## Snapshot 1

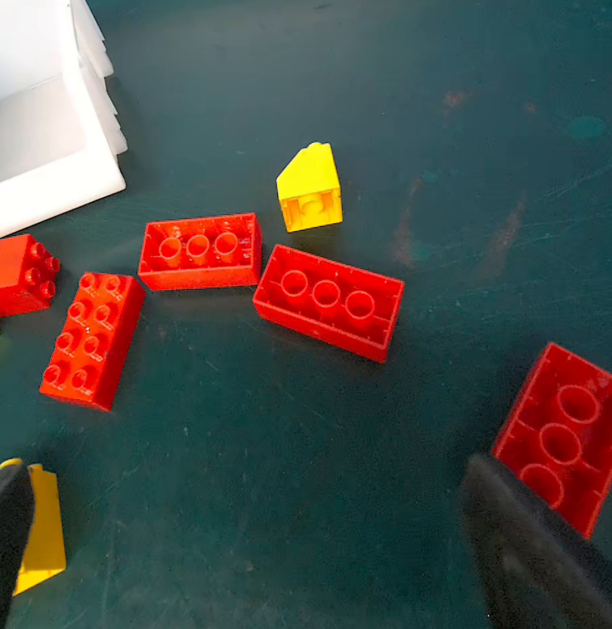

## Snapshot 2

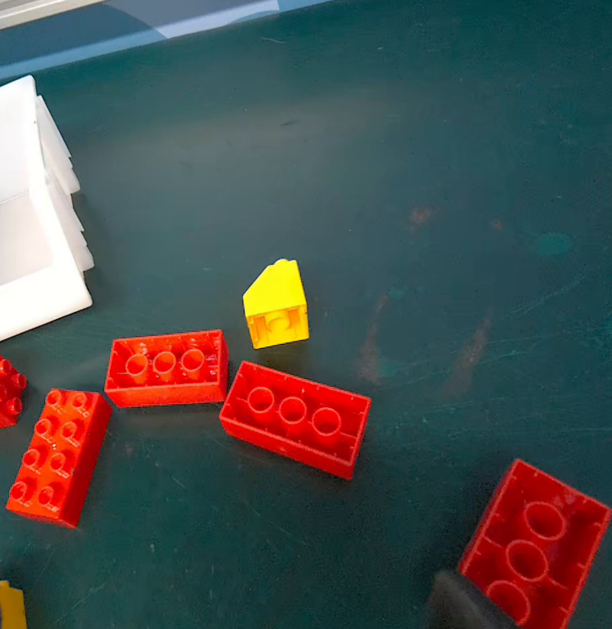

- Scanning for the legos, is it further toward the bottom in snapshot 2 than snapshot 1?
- yes
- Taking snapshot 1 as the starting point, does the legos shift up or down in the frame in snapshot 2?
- down
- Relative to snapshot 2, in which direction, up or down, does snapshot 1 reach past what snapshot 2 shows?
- down
